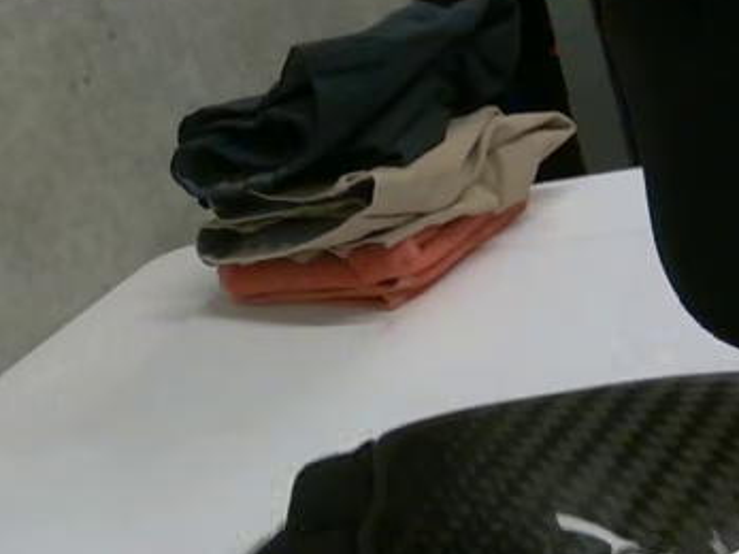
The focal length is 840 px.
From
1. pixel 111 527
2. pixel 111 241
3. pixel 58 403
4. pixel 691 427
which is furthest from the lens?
pixel 111 241

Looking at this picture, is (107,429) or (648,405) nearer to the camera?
(648,405)

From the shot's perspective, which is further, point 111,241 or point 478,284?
point 111,241

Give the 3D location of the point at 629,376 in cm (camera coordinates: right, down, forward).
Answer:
(12.9, 4.9, 43.9)

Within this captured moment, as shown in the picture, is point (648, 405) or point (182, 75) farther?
point (182, 75)

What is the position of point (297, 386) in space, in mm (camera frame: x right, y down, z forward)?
(-47, 69, 532)

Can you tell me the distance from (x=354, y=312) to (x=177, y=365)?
0.139 metres

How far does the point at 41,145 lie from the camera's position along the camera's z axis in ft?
2.648

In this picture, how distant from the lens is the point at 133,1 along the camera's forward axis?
3.107 ft

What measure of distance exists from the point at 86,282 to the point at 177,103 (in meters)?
0.277

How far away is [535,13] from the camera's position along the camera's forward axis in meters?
1.707

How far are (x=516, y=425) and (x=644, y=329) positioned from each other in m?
0.345

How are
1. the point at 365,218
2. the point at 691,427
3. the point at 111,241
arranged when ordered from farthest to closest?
the point at 111,241
the point at 365,218
the point at 691,427

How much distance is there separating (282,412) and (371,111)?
0.659 feet

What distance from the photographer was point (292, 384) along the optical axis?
0.536 meters

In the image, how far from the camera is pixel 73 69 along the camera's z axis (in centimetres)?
85.1

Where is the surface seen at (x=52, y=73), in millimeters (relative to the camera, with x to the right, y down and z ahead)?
(-329, -211, 827)

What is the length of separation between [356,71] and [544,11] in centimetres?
125.3

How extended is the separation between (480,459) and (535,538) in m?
0.018

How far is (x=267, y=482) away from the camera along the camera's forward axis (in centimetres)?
44.5

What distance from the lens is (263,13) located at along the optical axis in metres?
1.195

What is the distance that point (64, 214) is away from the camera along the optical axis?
0.826 meters

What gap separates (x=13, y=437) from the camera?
1.955 feet
